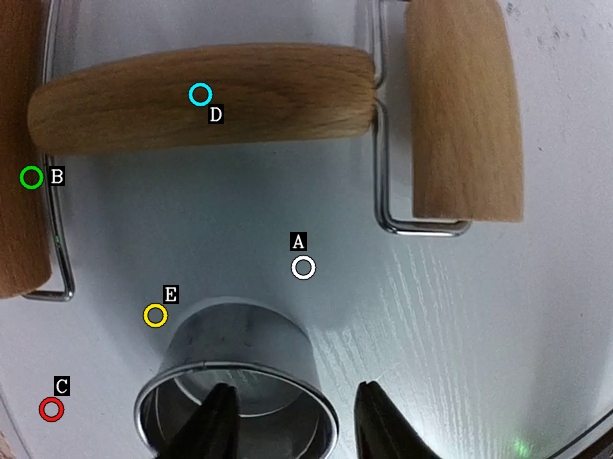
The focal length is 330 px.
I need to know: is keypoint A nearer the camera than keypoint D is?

no

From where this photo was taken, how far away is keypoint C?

It's roughly 4.6 inches from the lens.

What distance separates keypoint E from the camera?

I'd estimate 4.2 inches.

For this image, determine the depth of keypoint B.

It's about 3.1 inches away.

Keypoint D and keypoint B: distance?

The distance is about 2.5 inches.

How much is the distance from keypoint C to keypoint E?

Looks like 3.8 inches.

